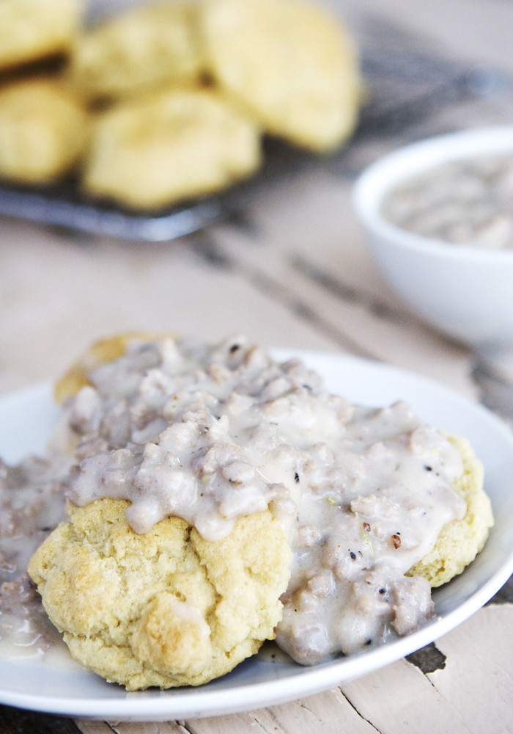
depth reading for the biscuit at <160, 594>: 0.296 meters
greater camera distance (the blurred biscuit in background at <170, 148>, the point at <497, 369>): the blurred biscuit in background at <170, 148>
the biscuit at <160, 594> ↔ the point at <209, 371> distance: 0.072 meters
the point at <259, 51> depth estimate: 0.556 meters
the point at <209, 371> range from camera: 0.339 meters
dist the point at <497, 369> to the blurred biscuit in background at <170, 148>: 0.186 meters
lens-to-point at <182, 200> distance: 0.533 meters
